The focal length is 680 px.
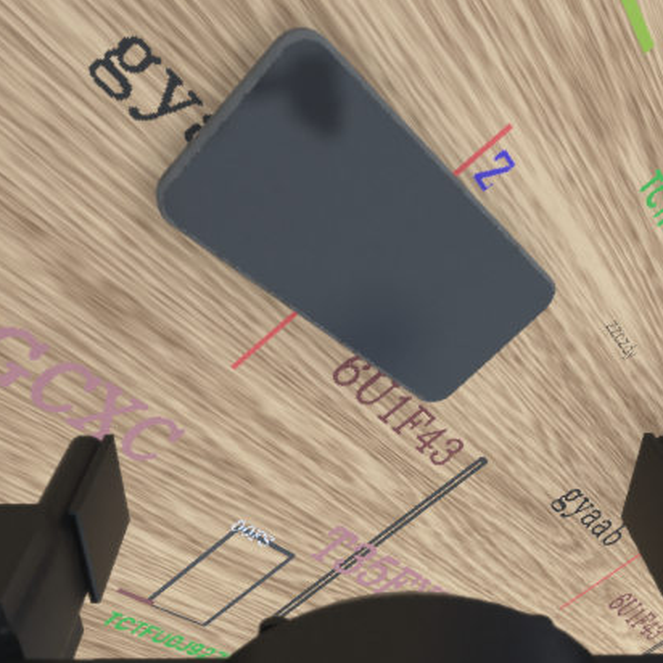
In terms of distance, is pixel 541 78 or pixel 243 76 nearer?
pixel 243 76

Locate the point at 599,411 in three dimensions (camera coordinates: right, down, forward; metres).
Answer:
(0.133, 0.040, 0.336)

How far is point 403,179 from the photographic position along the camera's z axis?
22.8cm

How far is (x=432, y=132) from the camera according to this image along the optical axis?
0.23m

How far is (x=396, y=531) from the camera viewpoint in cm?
34.7

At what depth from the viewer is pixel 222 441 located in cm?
28.1

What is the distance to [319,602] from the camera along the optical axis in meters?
0.36

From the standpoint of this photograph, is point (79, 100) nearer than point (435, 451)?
Yes

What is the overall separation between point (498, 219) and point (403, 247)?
4.2cm

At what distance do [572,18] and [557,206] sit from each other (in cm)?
6.7

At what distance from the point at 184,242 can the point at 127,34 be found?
2.55 inches

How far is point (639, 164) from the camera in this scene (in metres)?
0.26

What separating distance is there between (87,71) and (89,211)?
0.04m

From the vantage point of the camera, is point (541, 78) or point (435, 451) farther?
point (435, 451)

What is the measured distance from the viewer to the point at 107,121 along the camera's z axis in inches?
7.92

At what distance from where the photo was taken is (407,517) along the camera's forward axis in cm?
34.3

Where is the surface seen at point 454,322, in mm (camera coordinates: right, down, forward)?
(49, -3, 268)
